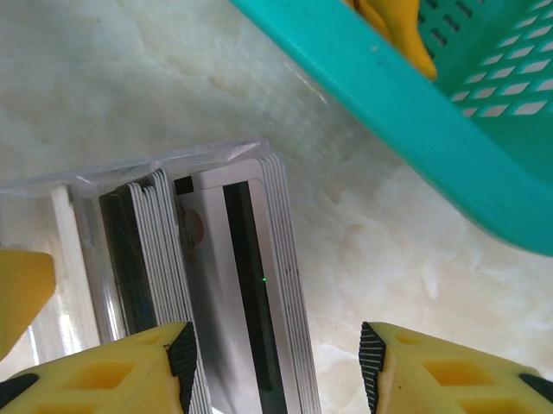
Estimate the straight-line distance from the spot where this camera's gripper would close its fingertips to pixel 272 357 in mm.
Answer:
10

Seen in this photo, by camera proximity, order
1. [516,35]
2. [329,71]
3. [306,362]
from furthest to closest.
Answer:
[516,35], [306,362], [329,71]

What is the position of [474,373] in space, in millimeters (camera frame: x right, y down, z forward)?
(39, 32, 66)

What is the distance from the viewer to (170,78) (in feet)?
0.533

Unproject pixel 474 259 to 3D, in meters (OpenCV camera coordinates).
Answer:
(0.102, 0.025, 0.173)

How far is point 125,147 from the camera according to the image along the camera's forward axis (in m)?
0.164

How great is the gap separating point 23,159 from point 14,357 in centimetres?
9.9

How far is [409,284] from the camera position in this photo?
0.173 meters

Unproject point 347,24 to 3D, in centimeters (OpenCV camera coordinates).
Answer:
(1.3, -3.3, 6.0)

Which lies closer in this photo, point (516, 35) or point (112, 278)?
point (112, 278)

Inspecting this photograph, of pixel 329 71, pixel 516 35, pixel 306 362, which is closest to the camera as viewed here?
pixel 329 71

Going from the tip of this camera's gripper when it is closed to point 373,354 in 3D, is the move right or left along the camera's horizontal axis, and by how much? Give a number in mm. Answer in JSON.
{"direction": "right", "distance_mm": 23}

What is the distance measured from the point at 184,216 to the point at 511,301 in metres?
0.171

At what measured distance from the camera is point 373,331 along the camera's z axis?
0.082m

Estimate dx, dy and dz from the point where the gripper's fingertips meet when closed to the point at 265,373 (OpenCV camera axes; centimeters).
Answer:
(-0.4, 1.3, 0.8)

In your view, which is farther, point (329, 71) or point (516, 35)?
point (516, 35)

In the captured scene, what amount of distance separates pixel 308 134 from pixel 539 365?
0.564 feet

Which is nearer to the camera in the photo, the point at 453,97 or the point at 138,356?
the point at 138,356

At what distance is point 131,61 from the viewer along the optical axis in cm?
16.1

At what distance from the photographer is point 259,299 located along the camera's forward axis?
9.9 centimetres

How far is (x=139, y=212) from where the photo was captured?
0.338 feet

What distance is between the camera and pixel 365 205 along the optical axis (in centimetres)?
16.9

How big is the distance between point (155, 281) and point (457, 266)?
14.7 cm

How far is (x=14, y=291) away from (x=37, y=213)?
78 mm

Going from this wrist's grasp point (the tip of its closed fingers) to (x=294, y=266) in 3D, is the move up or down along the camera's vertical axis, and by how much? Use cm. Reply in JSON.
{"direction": "up", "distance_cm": 1.9}

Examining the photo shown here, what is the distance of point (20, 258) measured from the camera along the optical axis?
0.105m

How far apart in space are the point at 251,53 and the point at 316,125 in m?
0.047
